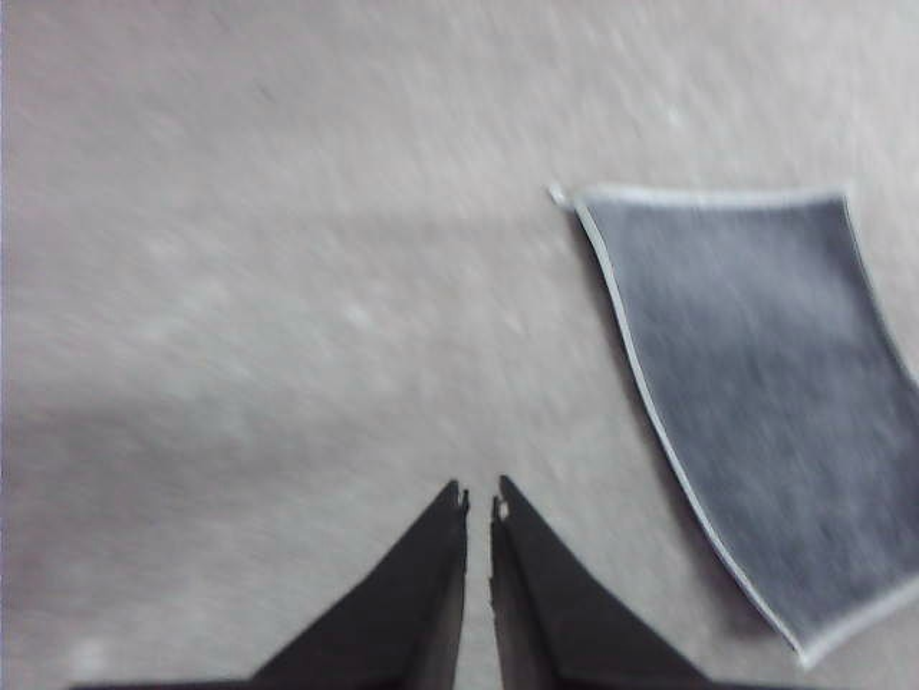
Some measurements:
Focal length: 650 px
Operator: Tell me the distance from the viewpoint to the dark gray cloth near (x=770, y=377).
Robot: 37.1 centimetres.
